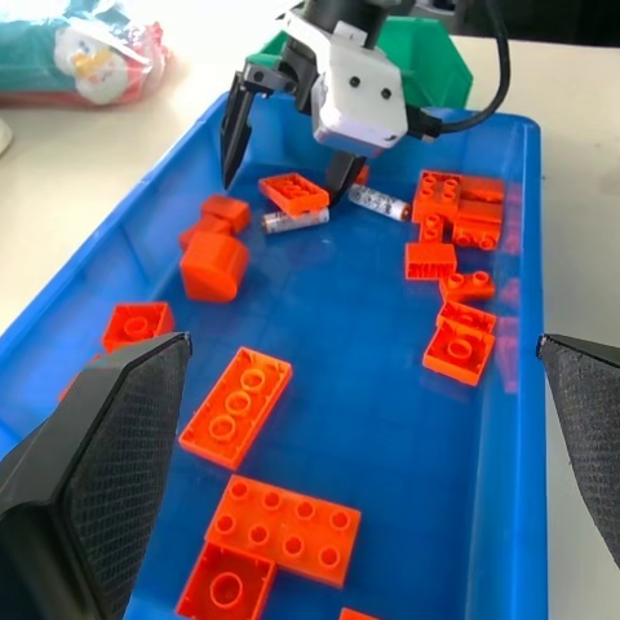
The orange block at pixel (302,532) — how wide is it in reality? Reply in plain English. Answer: Edge to edge, the orange block at pixel (302,532) spans 0.027 meters.
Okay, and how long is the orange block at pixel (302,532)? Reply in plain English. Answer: In real life, the orange block at pixel (302,532) is about 0.056 meters long.
